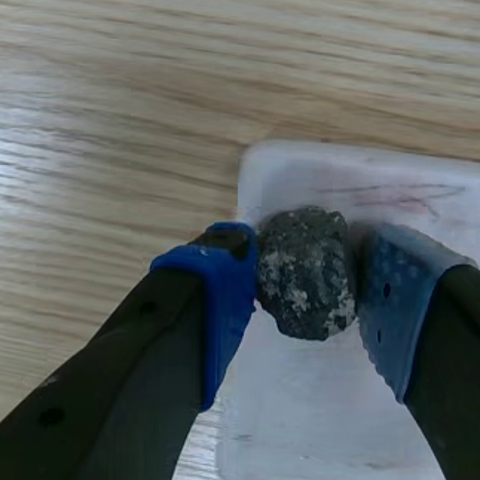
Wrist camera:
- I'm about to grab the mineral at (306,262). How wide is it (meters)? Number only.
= 0.02
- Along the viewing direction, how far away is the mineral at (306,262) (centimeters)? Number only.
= 13
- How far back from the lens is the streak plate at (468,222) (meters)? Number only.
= 0.12
